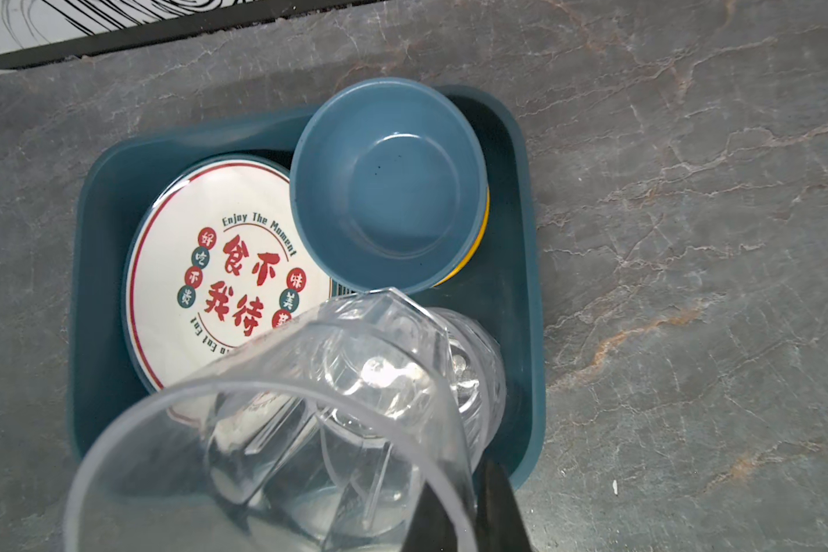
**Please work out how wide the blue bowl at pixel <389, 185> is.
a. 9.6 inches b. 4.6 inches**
b

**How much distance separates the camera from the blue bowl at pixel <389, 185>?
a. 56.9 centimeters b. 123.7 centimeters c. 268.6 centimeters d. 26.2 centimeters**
d

